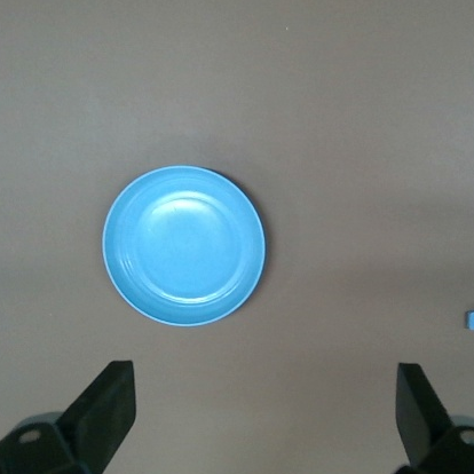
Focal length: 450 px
the blue plate at (183, 235) L/R of the jaws = left
forward TCP travel left to the blue plate at (183, 235) = 39.9 centimetres
